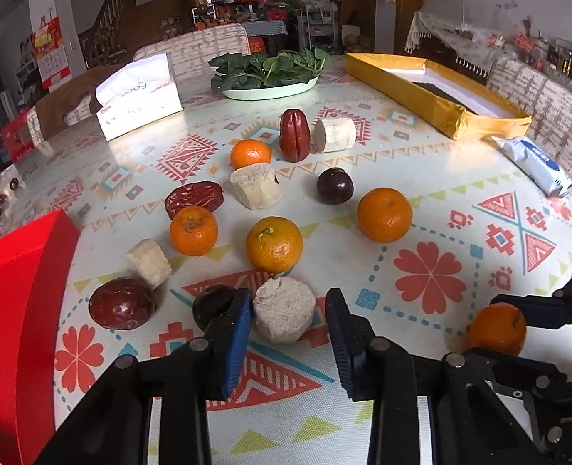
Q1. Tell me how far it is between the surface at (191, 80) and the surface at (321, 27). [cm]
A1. That's roughly 363.0 centimeters.

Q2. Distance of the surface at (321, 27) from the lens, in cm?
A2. 286.2 centimeters, roughly.

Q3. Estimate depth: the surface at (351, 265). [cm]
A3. Roughly 15.6 centimeters.

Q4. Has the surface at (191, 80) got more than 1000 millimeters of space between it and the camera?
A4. no

